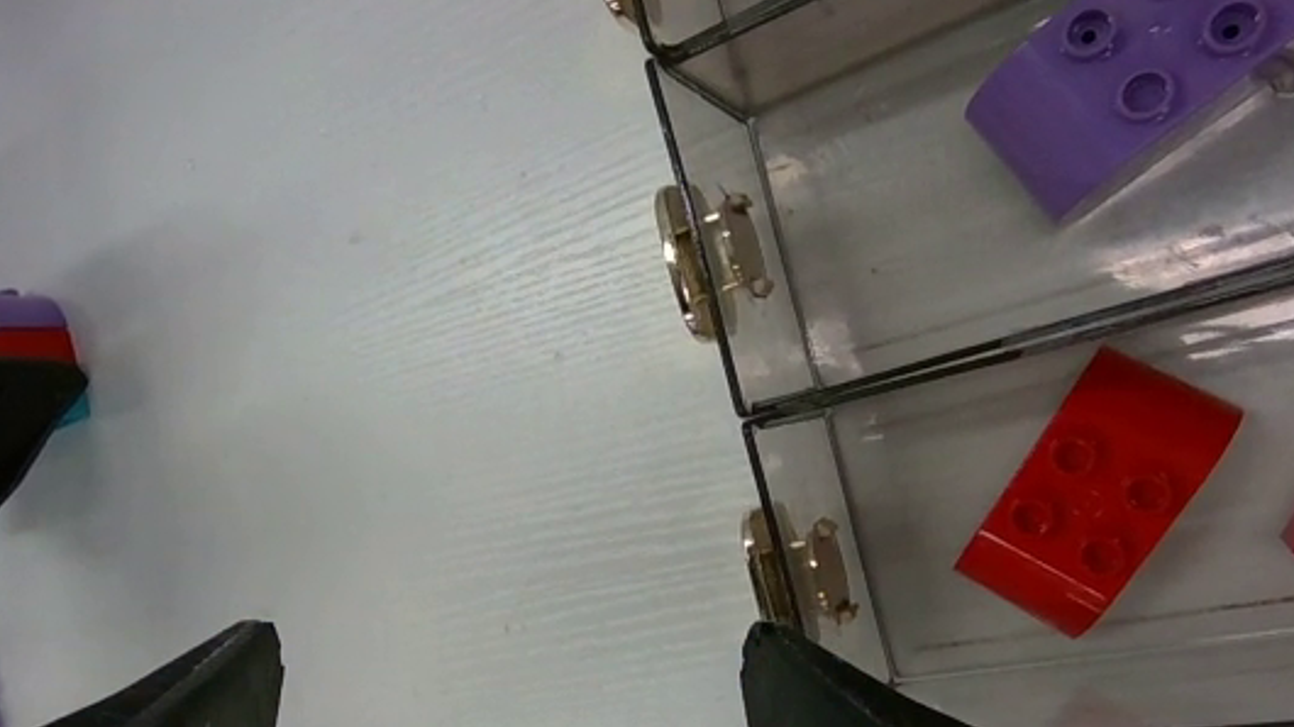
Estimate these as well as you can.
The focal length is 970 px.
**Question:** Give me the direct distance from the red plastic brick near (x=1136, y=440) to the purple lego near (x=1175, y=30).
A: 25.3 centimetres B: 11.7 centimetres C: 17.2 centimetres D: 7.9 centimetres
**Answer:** D

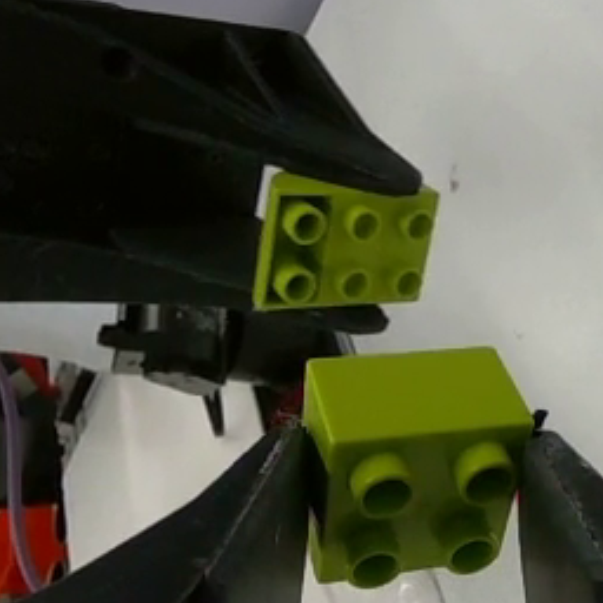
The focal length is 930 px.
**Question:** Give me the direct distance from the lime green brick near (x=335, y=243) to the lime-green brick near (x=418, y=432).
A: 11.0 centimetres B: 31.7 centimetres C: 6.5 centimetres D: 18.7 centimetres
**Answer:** A

